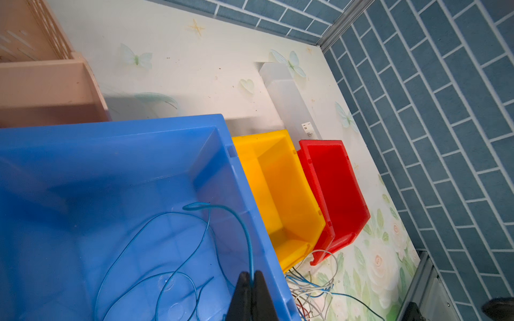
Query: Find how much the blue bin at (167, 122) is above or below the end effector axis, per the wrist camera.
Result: up: 56 millimetres
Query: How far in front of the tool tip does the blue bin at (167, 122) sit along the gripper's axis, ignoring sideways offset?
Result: about 82 millimetres
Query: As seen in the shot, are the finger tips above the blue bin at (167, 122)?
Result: no
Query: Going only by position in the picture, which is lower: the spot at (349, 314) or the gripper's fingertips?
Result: the spot at (349, 314)
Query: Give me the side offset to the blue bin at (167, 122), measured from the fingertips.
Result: left: 67 millimetres
